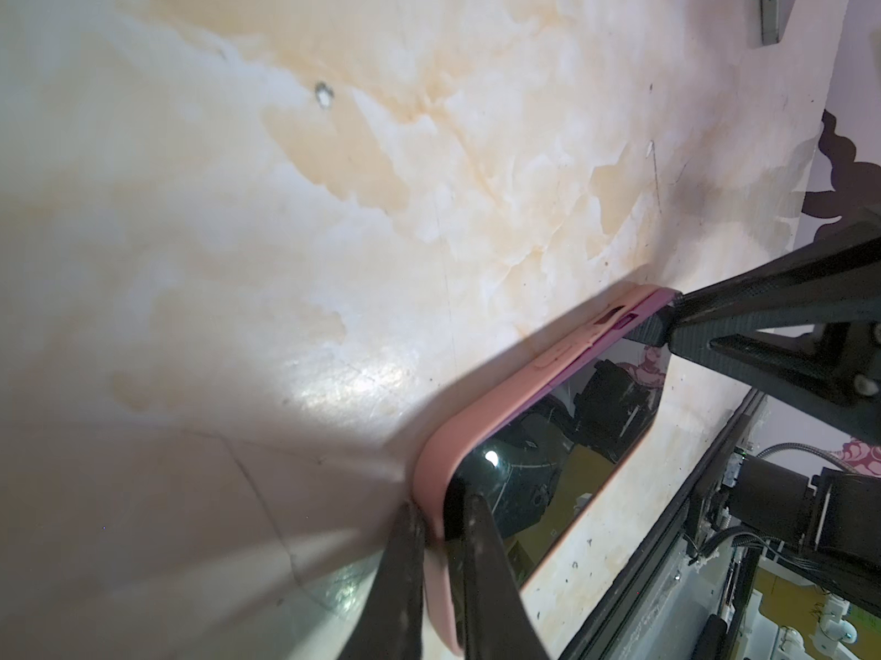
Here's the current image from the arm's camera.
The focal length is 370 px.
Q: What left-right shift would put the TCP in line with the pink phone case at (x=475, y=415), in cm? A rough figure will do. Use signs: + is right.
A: +1
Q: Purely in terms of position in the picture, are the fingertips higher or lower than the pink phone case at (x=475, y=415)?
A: lower
